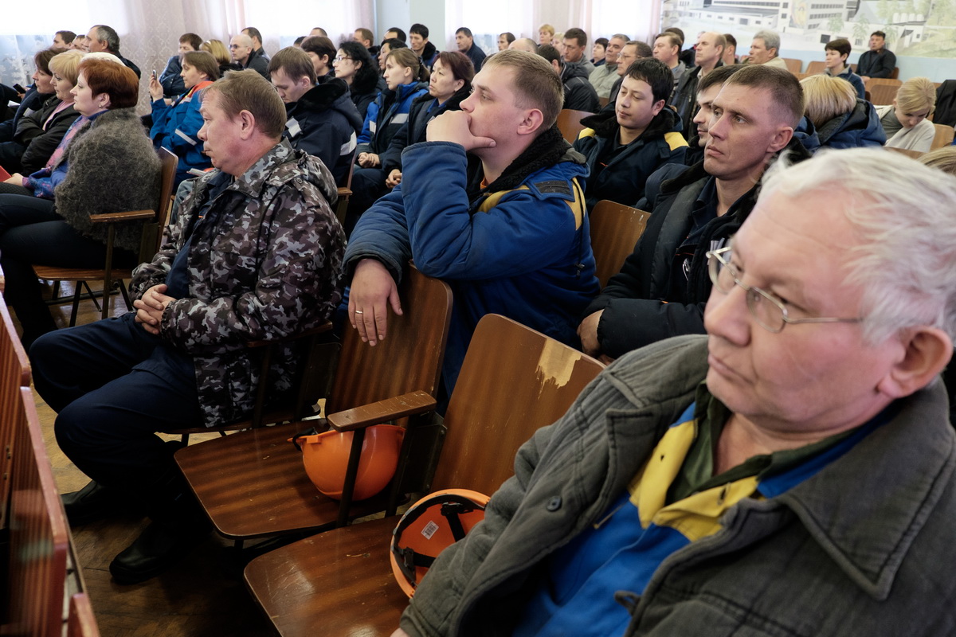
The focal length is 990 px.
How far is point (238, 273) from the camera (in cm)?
217.6
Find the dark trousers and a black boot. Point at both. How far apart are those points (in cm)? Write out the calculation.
Dark trousers: at (118, 404), depth ~ 210.2 cm
Black boot: at (162, 540), depth ~ 218.3 cm
Offset in the image plane ~ 31.4 cm
Depth offset = 218.3 - 210.2 = 8.1 cm
Total distance = sqrt(offset in the image plane**2 + depth offset**2) = sqrt(31.4**2 + 8.1**2) = 32.4 cm
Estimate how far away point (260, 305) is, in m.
2.099
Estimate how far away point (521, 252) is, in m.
2.054
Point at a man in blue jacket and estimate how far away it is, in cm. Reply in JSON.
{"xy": [483, 216], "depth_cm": 204.1}
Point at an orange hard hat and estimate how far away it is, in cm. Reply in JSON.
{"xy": [336, 459], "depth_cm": 190.6}
